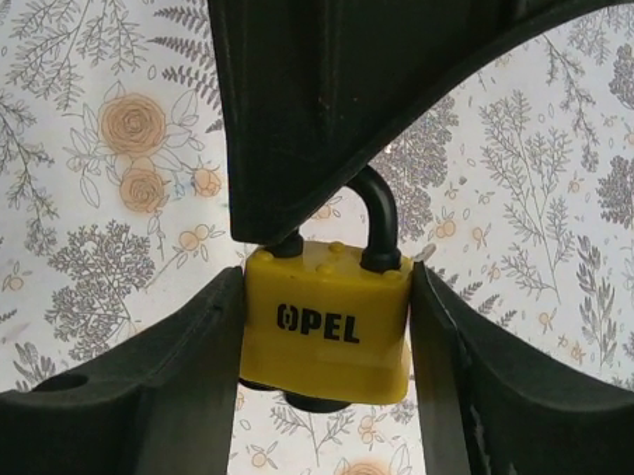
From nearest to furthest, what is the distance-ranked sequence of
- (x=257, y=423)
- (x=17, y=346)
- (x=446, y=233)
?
1. (x=17, y=346)
2. (x=257, y=423)
3. (x=446, y=233)

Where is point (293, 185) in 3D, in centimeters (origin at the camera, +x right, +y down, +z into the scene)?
(-0.5, -1.3, 13.3)

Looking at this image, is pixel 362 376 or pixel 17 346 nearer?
pixel 362 376

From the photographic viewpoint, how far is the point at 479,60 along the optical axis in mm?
107

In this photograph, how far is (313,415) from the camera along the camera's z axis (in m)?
0.378

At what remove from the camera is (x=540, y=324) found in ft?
1.389

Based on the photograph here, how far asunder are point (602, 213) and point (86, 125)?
15.31 inches

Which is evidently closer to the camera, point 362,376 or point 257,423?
point 362,376

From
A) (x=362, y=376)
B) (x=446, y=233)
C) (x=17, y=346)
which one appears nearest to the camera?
(x=362, y=376)

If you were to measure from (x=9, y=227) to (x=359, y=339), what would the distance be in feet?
0.882

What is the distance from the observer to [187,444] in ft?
0.285

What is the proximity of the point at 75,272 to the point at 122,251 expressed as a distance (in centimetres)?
3.0

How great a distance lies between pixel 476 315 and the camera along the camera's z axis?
0.353 ft

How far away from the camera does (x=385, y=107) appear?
0.121 m

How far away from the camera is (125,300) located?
345 millimetres

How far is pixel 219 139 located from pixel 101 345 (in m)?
0.147

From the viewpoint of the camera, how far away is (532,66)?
0.417 metres

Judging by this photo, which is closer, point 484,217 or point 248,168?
point 248,168

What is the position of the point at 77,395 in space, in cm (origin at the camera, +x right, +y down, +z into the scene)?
(-2.8, 1.9, 6.7)

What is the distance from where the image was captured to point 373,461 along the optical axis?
39.0 cm

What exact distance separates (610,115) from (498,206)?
0.432ft

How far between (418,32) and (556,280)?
364 millimetres

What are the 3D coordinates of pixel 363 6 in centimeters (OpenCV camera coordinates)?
(1.0, -4.8, 11.2)
